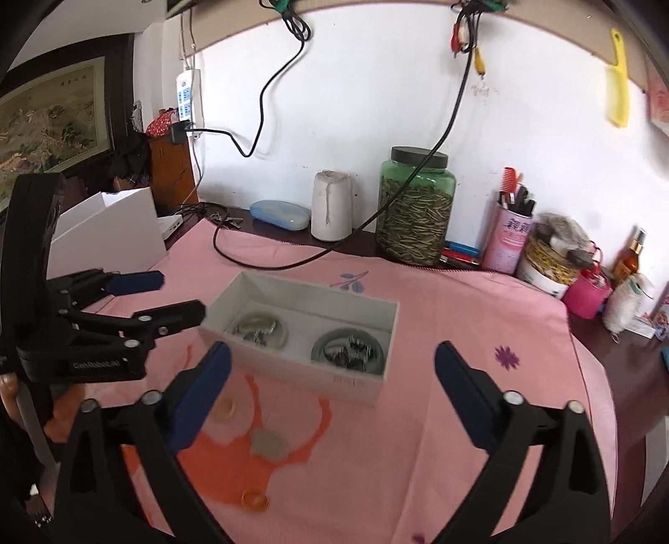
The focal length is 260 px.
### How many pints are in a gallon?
Eight pints

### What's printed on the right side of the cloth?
There is a small purple flower on it.

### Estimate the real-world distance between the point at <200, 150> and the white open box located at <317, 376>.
Approx. 64.1 cm

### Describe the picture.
A black gripper reaches over a table with a pink cloth, where a white divided box holds small round items, with jars, containers and cables along the white wall behind and another gripper at the left.

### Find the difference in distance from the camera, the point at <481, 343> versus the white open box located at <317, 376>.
Approx. 5.5 cm

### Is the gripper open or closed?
The gripper is open, with its two jaws spread well apart.

